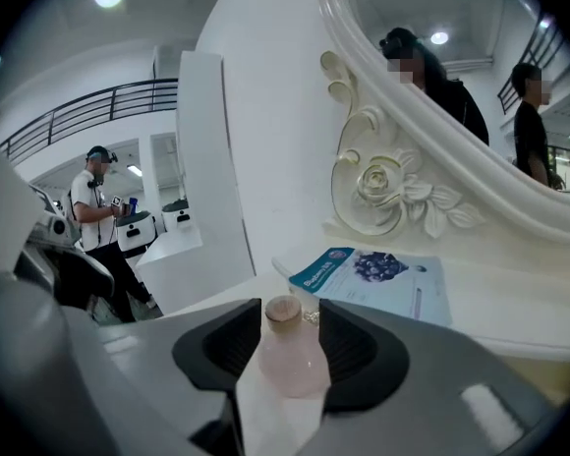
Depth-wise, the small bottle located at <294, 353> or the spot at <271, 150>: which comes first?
The small bottle located at <294, 353>
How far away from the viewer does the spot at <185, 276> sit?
~691 millimetres
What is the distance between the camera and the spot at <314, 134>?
~290 millimetres
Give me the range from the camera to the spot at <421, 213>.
~144 millimetres
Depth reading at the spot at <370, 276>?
~138 millimetres
